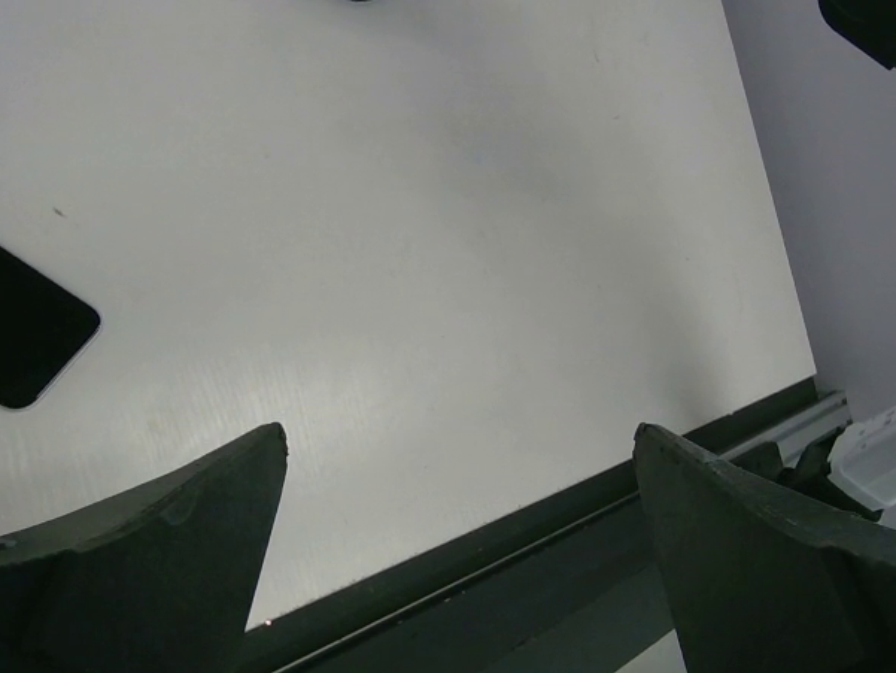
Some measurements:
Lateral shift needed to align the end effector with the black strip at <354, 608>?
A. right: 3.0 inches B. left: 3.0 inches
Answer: B
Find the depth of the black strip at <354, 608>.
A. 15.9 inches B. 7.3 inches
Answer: A
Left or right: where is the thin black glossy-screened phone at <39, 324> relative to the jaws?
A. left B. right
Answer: A
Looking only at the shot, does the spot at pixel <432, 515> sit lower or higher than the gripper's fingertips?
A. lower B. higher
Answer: A
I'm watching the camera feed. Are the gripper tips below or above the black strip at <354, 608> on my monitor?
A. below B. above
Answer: B
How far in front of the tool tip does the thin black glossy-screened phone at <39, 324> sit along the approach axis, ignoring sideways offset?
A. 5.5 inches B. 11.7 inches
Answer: A
